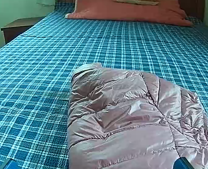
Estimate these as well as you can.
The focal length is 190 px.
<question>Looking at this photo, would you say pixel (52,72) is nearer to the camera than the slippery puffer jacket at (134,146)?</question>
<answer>Nope</answer>
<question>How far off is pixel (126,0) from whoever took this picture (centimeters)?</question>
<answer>Roughly 136.6 cm.</answer>
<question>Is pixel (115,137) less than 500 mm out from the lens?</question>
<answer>Yep</answer>
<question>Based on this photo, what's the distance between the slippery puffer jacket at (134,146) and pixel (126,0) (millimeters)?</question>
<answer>I get 1349 mm.</answer>
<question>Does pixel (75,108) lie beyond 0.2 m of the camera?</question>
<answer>Yep</answer>
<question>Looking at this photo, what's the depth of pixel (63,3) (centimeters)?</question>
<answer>Estimated at 161.8 cm.</answer>
